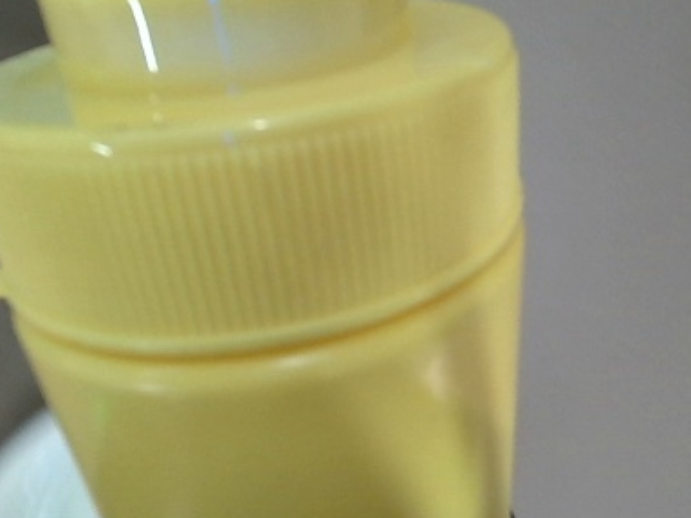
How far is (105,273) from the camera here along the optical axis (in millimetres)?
77

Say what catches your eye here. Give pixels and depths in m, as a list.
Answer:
- yellow squeeze bottle [282, 365]: 0.081 m

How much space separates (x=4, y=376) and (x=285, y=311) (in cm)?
21.1

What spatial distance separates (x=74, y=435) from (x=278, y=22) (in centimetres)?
5.9

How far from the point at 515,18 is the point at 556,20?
0.015m

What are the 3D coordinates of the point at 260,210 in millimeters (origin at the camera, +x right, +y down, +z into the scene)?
(-9, -5, 74)

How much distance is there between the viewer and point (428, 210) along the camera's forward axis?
0.084 m

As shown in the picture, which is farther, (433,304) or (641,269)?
(641,269)

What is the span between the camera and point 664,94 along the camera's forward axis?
0.795ft

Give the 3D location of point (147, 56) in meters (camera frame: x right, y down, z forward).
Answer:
(-0.022, -0.023, 0.082)

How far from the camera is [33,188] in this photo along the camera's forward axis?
0.075m

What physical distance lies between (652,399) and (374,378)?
230 mm

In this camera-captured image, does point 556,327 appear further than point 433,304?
Yes

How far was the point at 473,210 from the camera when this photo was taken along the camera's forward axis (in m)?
0.100

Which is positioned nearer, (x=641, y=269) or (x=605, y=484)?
(x=641, y=269)

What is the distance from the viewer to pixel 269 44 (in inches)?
3.39

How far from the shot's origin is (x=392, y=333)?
0.084 m

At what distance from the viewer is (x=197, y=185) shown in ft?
0.238
